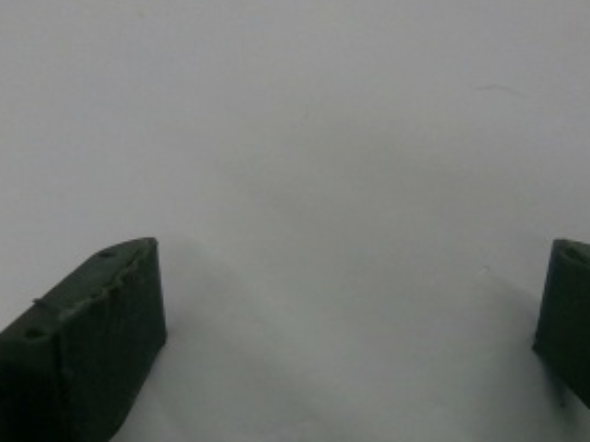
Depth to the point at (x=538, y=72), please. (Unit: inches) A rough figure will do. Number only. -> 5
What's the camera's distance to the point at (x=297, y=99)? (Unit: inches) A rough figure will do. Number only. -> 5
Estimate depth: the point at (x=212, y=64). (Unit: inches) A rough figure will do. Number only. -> 6
